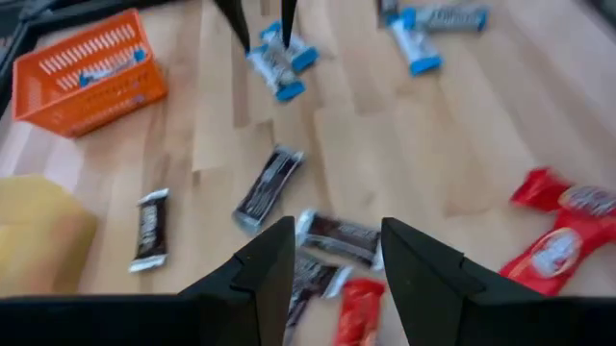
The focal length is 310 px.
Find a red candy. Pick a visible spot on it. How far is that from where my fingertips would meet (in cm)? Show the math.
Where the fingertips would meet: at (339, 230), depth: about 11.0 cm
Red candy: at (362, 289), depth: about 22.2 cm
Forward = object depth - fingertip depth = 22.2 - 11.0 = 11.2 cm
Right of the fingertips: about 2.7 cm
Down from the fingertips: about 6.2 cm
Straight-line distance = sqrt(forward^2 + right^2 + down^2) = sqrt(11.2^2 + 2.7^2 + 6.2^2) = 13.1 cm
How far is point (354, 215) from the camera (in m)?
0.264
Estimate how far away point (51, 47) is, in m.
0.368
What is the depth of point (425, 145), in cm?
28.6
